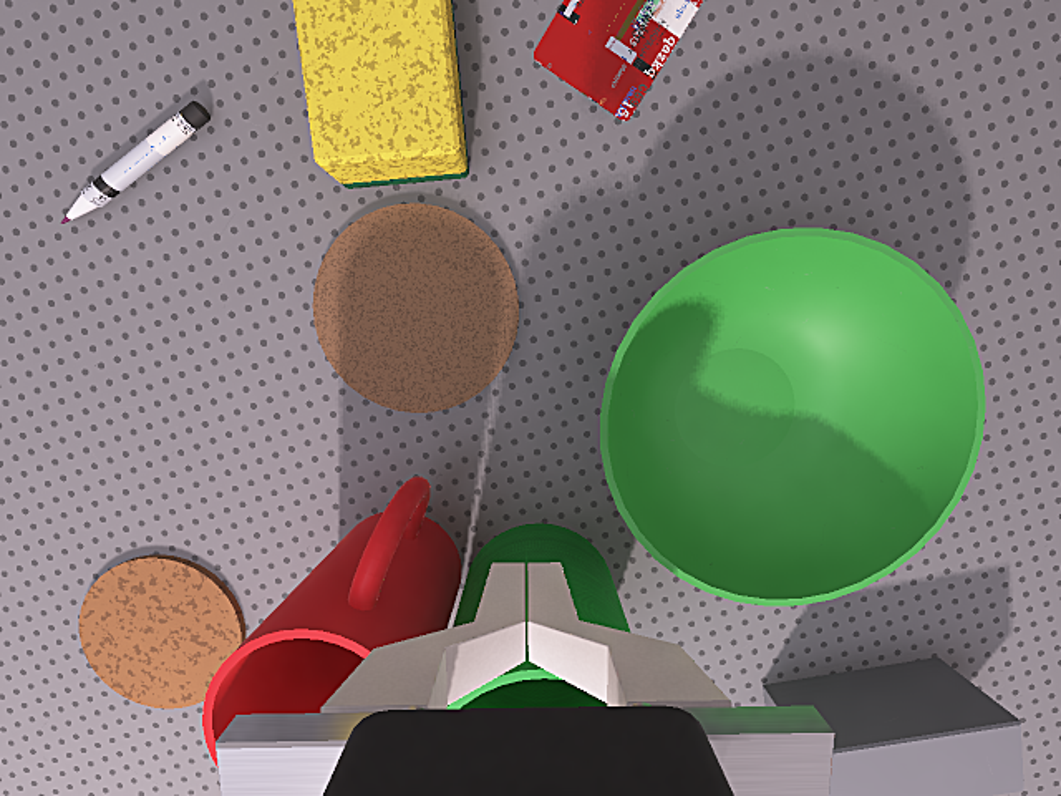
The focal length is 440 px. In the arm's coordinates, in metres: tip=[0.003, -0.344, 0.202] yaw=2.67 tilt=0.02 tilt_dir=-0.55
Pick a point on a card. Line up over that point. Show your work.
Card: pixel (614, 47)
Going straight down, the gripper lands at: (529, 469)
Error right in the picture ≈ 0.040 m
Error up in the picture ≈ 0.201 m
Picture right, in the arm's axes = (cos(yaw), sin(yaw)) = (cos(2.67), sin(2.67)) = (-0.891, 0.454)
Picture up, in the arm's axes = (-sin(yaw), cos(yaw)) = (-0.454, -0.891)
Move = error right × picture right + error up × picture up = 0.040 × (-0.891, 0.454) + 0.201 × (-0.454, -0.891) = (-0.127, -0.161) m
Target = tip + move = (0.003, -0.344) + (-0.127, -0.161) = (-0.124, -0.505) m
Length of the move = √((-0.127)² + (-0.161)²) = 0.205 m
Lined up before moving (within 0.02 m)? 0.205 ≥ 0.02, so no
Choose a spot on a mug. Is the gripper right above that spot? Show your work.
Mug: pixel (342, 616)
Going straight down, the gripper lands at: (529, 469)
Error right in the picture ≈ -0.061 m
Error up in the picture ≈ -0.023 m
Picture right, in the arm's axes = (cos(yaw), sin(yaw)) = (cos(2.67), sin(2.67)) = (-0.891, 0.454)
Picture up, in the arm's axes = (-sin(yaw), cos(yaw)) = (-0.454, -0.891)
Move = error right × picture right + error up × picture up = -0.061 × (-0.891, 0.454) + (-0.023) × (-0.454, -0.891) = (0.065, -0.007) m
Target = tip + move = (0.003, -0.344) + (0.065, -0.007) = (0.068, -0.351) m
Length of the move = √(0.065² + (-0.007)²) = 0.065 m
Lined up (within 0.02 m)? 0.065 ≥ 0.02, so no
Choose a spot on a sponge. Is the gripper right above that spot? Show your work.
Sponge: pixel (383, 90)
Going straight down, the gripper lands at: (529, 469)
Error right in the picture ≈ -0.058 m
Error up in the picture ≈ 0.167 m
Picture right, in the arm's axes = (cos(yaw), sin(yaw)) = (cos(2.67), sin(2.67)) = (-0.891, 0.454)
Picture up, in the arm's axes = (-sin(yaw), cos(yaw)) = (-0.454, -0.891)
Move = error right × picture right + error up × picture up = -0.058 × (-0.891, 0.454) + 0.167 × (-0.454, -0.891) = (-0.024, -0.175) m
Target = tip + move = (0.003, -0.344) + (-0.024, -0.175) = (-0.021, -0.519) m
Length of the move = √((-0.024)² + (-0.175)²) = 0.177 m
Lined up (within 0.02 m)? 0.177 ≥ 0.02, so no
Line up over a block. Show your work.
Block: pixel (910, 732)
Going straight down, the gripper lands at: (529, 469)
Error right in the picture ≈ 0.177 m
Error up in the picture ≈ -0.114 m
Picture right, in the arm's axes = (cos(yaw), sin(yaw)) = (cos(2.67), sin(2.67)) = (-0.891, 0.454)
Picture up, in the arm's axes = (-sin(yaw), cos(yaw)) = (-0.454, -0.891)
Move = error right × picture right + error up × picture up = 0.177 × (-0.891, 0.454) + (-0.114) × (-0.454, -0.891) = (-0.106, 0.182) m
Target = tip + move = (0.003, -0.344) + (-0.106, 0.182) = (-0.103, -0.162) m
Length of the move = √((-0.106)² + 0.182²) = 0.211 m
Lined up before moving (within 0.02 m)? 0.211 ≥ 0.02, so no
